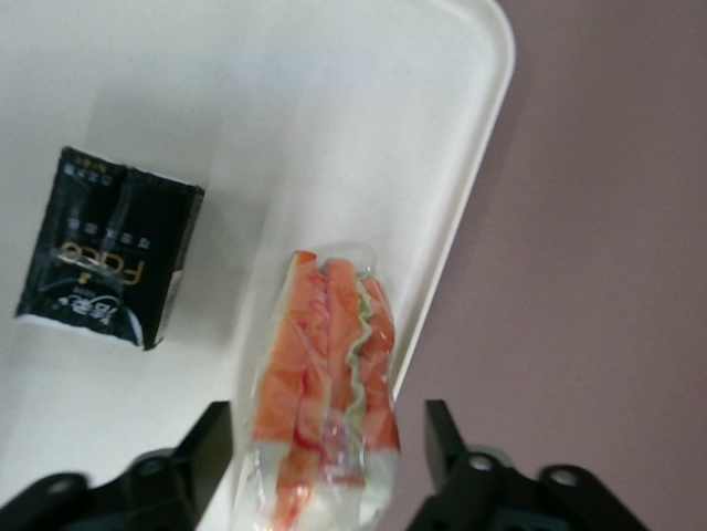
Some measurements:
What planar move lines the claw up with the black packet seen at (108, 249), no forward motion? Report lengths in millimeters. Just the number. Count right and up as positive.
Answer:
(-90, +58)
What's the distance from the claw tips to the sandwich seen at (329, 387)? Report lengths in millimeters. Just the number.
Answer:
9
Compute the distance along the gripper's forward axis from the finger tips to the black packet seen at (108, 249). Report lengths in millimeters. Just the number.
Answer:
22
